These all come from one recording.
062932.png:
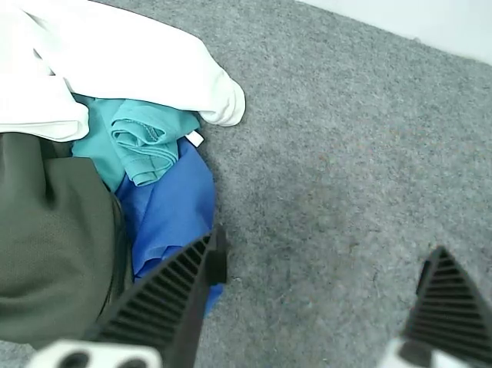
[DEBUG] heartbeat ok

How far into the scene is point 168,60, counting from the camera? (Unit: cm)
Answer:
28.1
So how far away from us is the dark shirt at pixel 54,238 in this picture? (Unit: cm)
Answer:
20.6
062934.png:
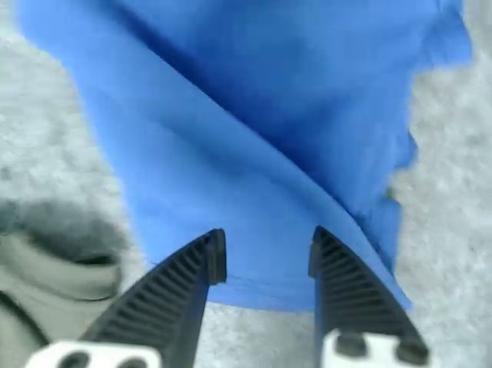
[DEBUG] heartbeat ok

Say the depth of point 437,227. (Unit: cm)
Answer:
18.4
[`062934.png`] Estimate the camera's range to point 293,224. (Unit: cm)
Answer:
18.1
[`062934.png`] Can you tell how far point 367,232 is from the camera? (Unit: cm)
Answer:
18.4
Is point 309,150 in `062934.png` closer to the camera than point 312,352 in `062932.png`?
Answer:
yes
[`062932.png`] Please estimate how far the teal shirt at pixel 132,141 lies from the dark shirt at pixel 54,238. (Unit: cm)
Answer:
9.1
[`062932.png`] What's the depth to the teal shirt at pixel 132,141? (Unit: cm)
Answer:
26.3
